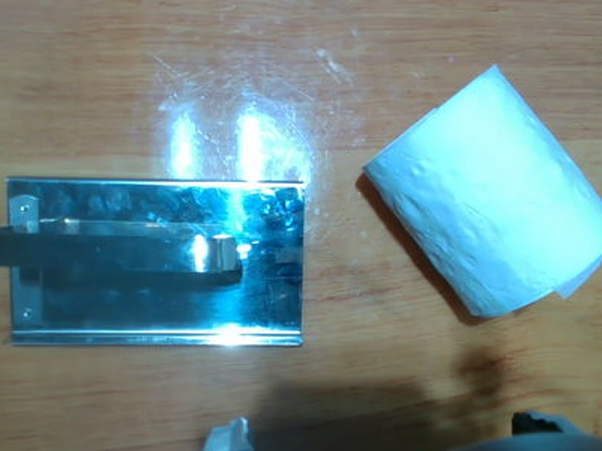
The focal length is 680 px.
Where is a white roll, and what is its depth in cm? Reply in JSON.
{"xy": [494, 202], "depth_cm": 33.9}
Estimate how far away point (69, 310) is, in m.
0.423
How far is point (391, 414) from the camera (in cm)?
42.8
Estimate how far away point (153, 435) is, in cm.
42.9
